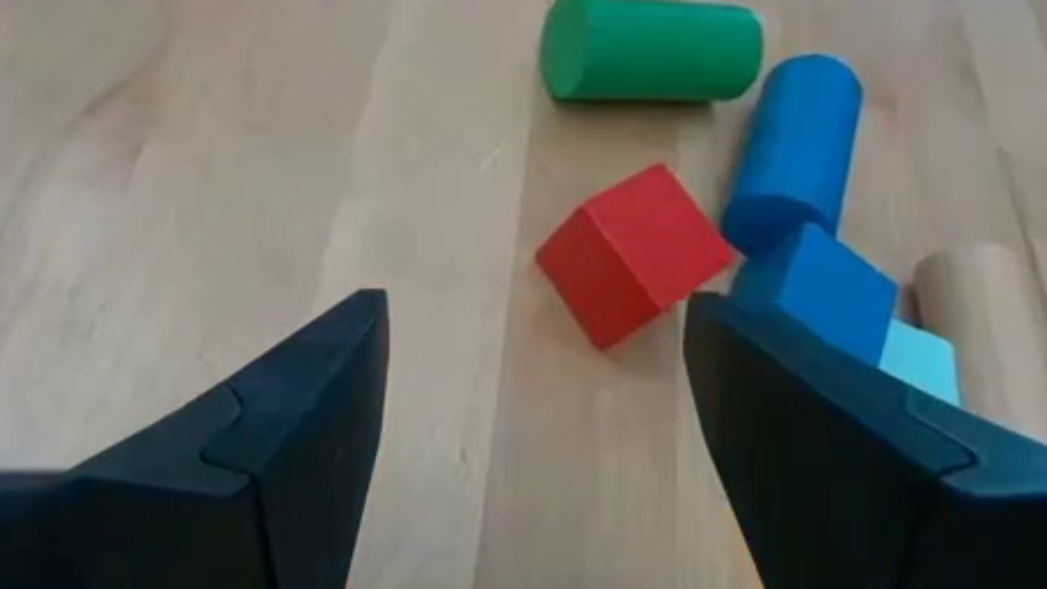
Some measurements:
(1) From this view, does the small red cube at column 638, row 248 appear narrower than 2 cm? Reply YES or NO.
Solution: NO
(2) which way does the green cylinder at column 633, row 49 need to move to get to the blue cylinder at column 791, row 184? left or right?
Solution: right
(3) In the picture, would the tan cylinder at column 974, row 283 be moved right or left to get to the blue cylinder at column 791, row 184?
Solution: left
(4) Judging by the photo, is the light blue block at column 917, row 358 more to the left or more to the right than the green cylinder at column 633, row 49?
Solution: right
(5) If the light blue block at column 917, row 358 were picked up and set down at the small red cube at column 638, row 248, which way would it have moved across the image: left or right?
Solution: left
